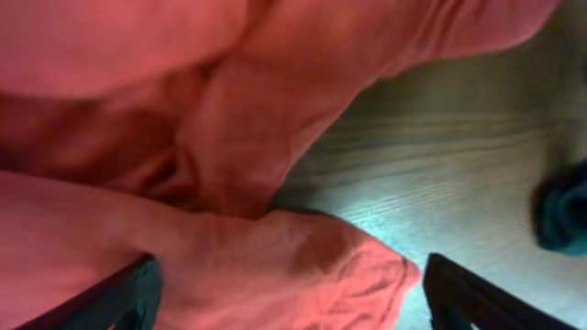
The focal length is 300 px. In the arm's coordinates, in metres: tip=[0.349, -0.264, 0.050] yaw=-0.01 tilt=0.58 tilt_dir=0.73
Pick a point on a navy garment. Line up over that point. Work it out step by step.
Navy garment: pixel (561, 196)
Going straight down, the gripper lands at: (253, 235)
Offset right in the image ~ 0.296 m
Offset up in the image ~ -0.006 m (as if seen from straight overhead; perspective puts the point's pixel above the landing spot)
Image right, in the arm's axes = (cos(yaw), sin(yaw)) = (cos(-0.01), sin(-0.01)) = (1.000, -0.010)
Image up, in the arm's axes = (-sin(yaw), cos(yaw)) = (0.010, 1.000)
Move = offset right * image right + offset up * image up = 0.296 * (1.000, -0.010) + (-0.006) * (0.010, 1.000) = (0.296, -0.009) m
New position = tip + move = (0.349, -0.264) + (0.296, -0.009) = (0.645, -0.273) m
Length of the move = sqrt(0.296**2 + (-0.009)**2) = 0.296 m
Lined up before the move (within 0.02 m)? 0.296 >= 0.02, so no
